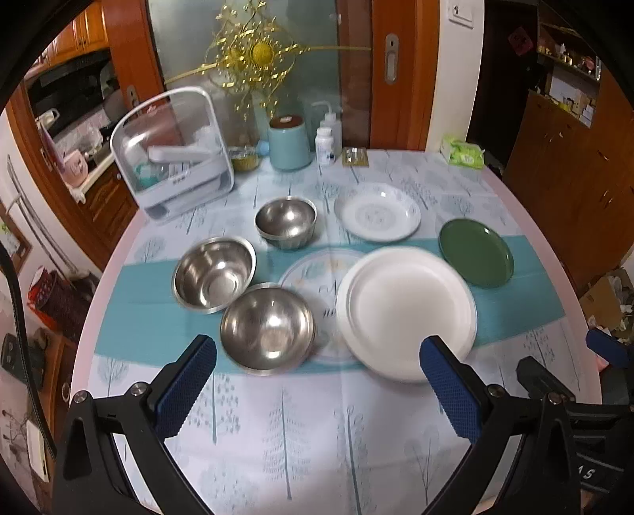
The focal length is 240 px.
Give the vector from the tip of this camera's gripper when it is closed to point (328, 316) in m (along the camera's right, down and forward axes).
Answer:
(0.020, 0.038, 0.240)

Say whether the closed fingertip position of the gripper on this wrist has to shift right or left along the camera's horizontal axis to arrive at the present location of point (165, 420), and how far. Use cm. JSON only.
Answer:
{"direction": "left", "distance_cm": 5.2}

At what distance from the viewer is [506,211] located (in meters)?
0.50

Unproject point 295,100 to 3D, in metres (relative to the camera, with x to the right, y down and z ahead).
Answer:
(-0.060, -0.499, 0.599)

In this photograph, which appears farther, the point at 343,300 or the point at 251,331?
the point at 343,300

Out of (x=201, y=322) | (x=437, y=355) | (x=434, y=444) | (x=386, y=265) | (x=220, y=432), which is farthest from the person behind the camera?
(x=386, y=265)

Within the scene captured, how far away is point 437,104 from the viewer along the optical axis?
1.828 feet

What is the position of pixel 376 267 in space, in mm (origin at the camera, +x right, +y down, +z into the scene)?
(105, -3, 414)

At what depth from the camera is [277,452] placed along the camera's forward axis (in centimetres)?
25.1

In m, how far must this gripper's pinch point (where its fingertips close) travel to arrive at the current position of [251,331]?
0.23

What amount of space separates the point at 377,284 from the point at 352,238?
0.11 m

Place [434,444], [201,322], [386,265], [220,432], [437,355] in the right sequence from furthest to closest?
[386,265], [201,322], [220,432], [434,444], [437,355]

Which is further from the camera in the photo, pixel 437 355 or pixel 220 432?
pixel 220 432

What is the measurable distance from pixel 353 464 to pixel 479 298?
0.34 metres

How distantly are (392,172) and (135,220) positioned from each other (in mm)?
757

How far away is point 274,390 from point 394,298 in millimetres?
234

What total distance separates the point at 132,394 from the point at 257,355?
0.840 ft

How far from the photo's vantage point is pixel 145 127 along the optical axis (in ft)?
1.28

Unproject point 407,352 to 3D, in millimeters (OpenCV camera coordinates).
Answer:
(127, 117, 308)

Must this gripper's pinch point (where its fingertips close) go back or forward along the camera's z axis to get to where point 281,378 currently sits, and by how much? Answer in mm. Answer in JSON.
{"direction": "forward", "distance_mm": 186}

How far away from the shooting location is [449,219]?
48.5cm

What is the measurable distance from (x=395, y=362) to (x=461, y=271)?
22.3 centimetres

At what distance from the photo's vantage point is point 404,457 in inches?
9.14

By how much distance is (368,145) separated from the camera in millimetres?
717

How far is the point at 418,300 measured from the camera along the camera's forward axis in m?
0.37

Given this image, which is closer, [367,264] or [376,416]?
[376,416]

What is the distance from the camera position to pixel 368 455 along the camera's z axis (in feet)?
0.79
